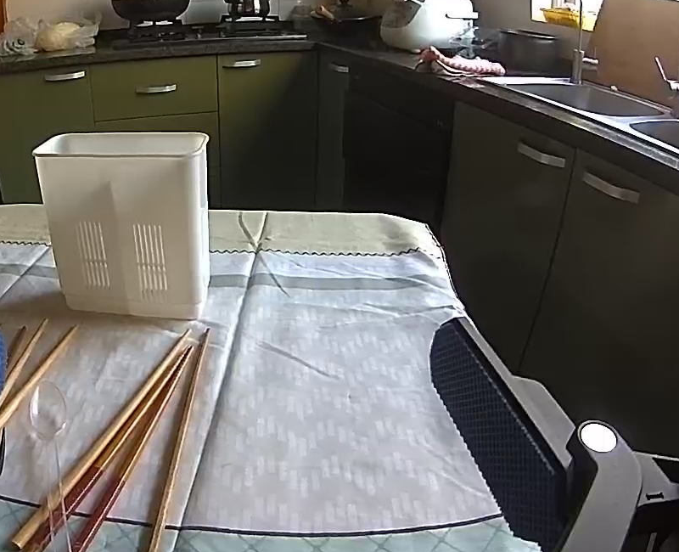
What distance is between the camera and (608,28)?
123.3 centimetres

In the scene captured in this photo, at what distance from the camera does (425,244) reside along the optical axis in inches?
24.32

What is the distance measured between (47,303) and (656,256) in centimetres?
85.8

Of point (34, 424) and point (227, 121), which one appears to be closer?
point (34, 424)

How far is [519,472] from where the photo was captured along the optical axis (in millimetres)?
86

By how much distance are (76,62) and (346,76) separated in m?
0.951

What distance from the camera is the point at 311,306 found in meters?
0.492

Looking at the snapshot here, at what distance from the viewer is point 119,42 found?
173.5 centimetres

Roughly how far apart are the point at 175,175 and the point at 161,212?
0.116 ft

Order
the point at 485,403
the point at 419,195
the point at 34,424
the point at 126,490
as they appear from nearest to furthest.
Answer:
the point at 485,403, the point at 126,490, the point at 34,424, the point at 419,195

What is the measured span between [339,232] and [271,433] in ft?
1.070

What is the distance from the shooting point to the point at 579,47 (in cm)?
126.1

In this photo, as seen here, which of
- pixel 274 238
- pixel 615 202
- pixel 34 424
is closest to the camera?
pixel 34 424

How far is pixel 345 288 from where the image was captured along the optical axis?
0.523 meters

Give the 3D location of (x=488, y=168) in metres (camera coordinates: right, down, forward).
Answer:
(0.339, -0.224, 1.123)

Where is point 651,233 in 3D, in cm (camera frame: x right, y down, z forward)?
(52.0, -4.1, 75.0)

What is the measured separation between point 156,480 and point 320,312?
226 mm

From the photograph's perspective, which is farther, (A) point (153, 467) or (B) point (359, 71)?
(B) point (359, 71)

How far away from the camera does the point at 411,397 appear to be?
39.6cm

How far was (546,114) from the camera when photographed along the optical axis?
3.033 feet

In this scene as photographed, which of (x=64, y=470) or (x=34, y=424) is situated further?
(x=34, y=424)

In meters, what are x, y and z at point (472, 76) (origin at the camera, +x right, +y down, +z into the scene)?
(0.356, -0.483, 1.235)

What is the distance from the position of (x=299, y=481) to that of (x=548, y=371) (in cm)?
86.3
